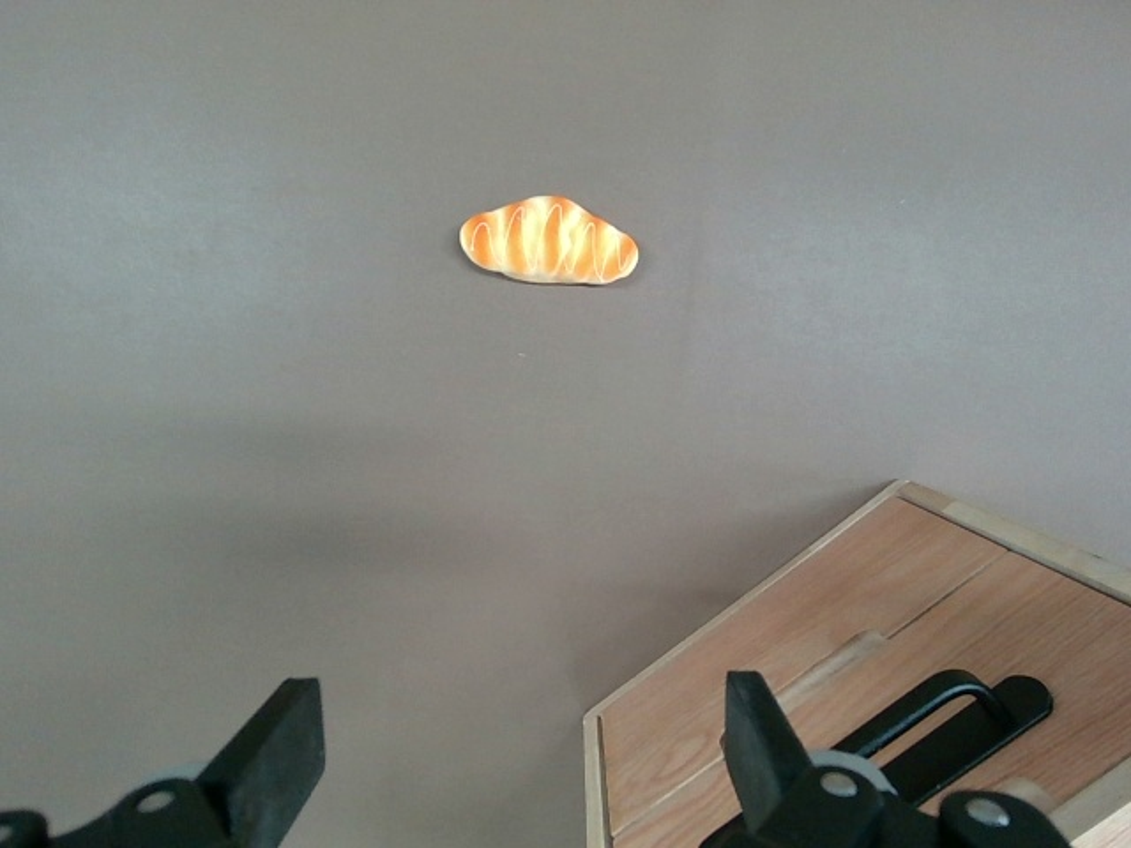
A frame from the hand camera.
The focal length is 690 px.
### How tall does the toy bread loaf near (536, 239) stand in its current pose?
It's 33 mm tall.

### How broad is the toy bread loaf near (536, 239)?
It measures about 63 mm.

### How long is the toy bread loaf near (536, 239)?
around 127 mm

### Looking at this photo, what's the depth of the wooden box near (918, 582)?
That's 435 mm.

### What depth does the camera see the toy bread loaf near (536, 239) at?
Maybe 505 mm.

